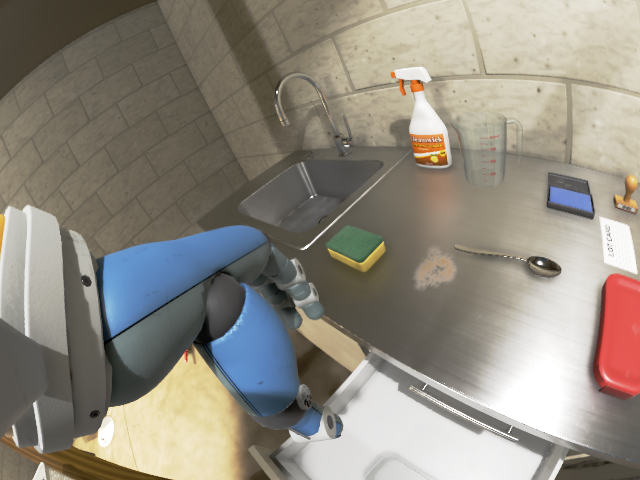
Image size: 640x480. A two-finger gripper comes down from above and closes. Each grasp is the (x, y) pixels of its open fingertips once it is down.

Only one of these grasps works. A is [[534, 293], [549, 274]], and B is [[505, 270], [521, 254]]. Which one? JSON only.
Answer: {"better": "B", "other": "slips"}

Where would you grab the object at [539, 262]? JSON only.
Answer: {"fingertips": [[518, 275], [519, 253]]}

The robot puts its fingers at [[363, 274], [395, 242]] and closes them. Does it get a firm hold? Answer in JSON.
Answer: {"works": false, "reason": "off_balance"}

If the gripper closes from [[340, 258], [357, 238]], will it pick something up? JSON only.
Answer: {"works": false, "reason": "too_narrow"}

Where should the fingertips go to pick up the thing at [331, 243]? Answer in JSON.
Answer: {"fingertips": [[344, 268], [386, 243]]}

